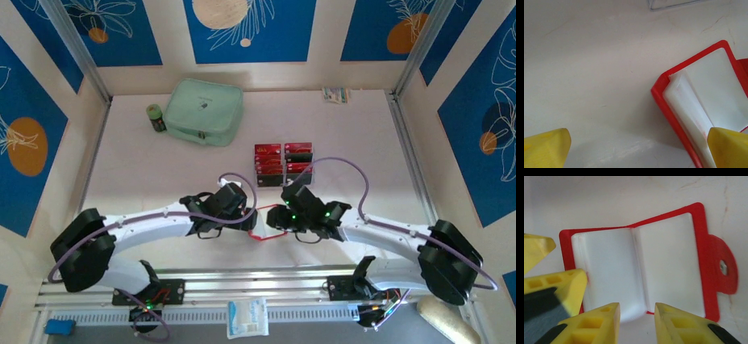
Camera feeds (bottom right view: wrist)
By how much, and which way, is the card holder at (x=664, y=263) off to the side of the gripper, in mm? 29 millimetres to the right, roughly.
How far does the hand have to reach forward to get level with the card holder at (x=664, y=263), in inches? The card holder at (x=664, y=263): 2.4 inches.
